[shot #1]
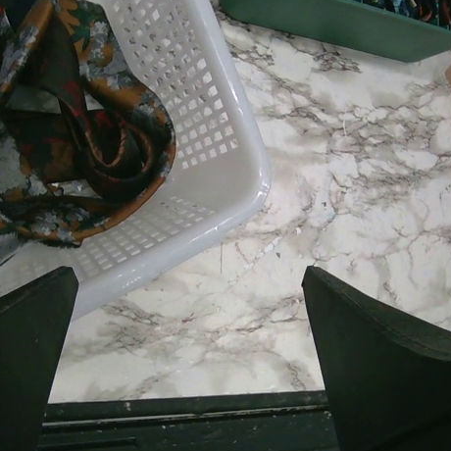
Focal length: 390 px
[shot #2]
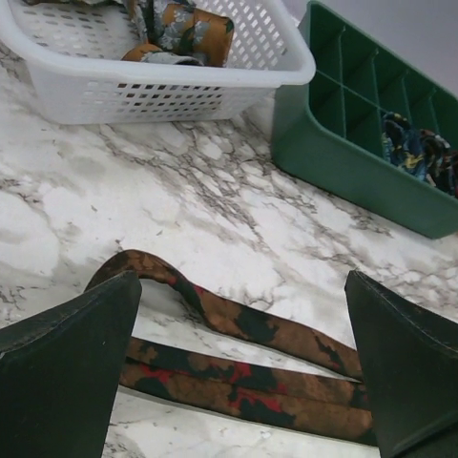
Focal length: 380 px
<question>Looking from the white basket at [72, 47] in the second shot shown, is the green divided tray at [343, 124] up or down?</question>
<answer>down</answer>
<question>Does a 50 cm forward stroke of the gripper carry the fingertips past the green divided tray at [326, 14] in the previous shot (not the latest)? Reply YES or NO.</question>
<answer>YES</answer>
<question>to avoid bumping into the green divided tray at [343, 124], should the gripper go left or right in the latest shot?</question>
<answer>left</answer>
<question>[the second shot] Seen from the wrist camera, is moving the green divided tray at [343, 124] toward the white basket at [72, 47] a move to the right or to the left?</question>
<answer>left</answer>
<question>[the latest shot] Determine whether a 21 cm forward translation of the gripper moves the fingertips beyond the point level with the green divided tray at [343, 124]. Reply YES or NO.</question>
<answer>NO</answer>
